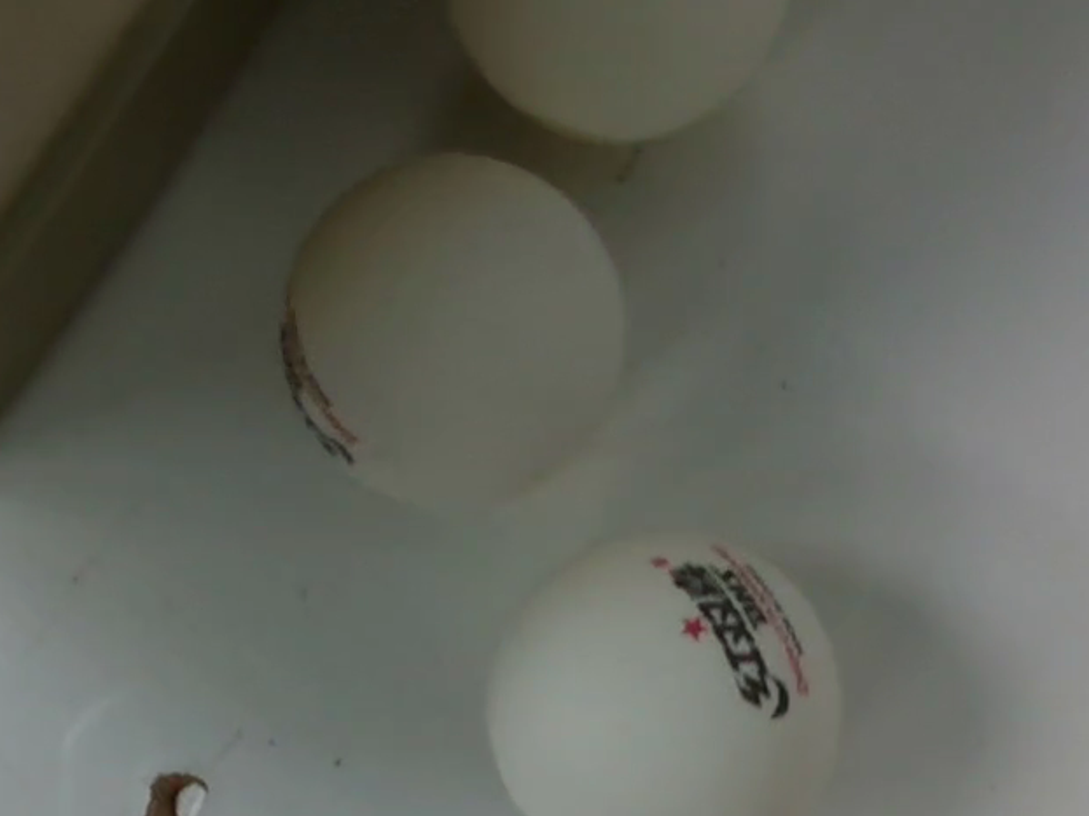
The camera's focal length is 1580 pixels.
From this photo, how wide is the ball near x=451, y=296? Reply in plain English.
A grasp on the ball near x=451, y=296 requires a jaw opening of about 3.8 centimetres.
what depth is the ball near x=451, y=296 at
Reply in plain English.
The camera depth at the ball near x=451, y=296 is 16.7 centimetres.
